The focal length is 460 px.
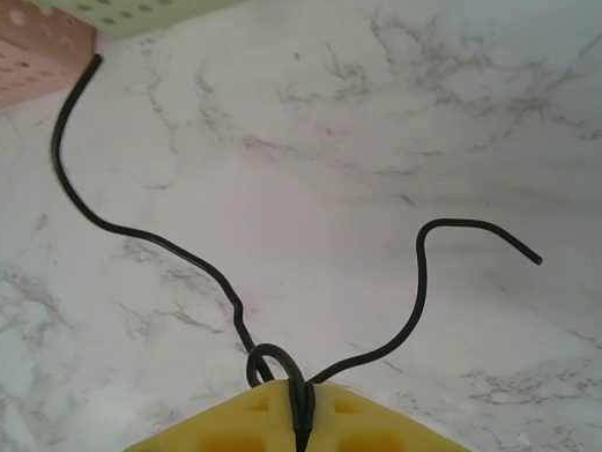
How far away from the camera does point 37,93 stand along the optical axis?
31.1cm

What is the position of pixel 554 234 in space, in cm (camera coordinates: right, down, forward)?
(9.4, 0.3, 16.8)

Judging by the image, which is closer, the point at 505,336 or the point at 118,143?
the point at 505,336

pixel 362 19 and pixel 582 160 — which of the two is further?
pixel 362 19

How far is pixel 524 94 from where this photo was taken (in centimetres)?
17.9

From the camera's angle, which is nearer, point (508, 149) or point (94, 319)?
point (508, 149)

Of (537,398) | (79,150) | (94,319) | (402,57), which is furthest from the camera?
(79,150)

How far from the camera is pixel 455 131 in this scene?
18.9 cm

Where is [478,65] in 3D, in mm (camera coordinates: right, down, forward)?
(73, -66, 188)

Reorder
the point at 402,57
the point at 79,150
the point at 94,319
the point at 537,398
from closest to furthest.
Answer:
the point at 537,398
the point at 402,57
the point at 94,319
the point at 79,150

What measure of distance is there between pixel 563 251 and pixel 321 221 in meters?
0.10

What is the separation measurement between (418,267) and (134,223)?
0.543 ft

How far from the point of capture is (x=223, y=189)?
239 mm

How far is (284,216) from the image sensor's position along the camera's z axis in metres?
0.22

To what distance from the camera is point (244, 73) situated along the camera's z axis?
24.1 centimetres

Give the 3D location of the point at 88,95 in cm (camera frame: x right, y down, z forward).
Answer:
(-13.9, -8.5, 29.6)

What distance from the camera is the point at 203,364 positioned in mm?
232

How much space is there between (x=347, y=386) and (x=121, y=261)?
0.15 metres

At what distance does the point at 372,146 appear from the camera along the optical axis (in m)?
0.20

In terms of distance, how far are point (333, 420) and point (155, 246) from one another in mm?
203

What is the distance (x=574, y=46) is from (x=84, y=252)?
27.4 cm

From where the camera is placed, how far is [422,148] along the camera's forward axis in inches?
7.64

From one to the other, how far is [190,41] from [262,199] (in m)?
0.11
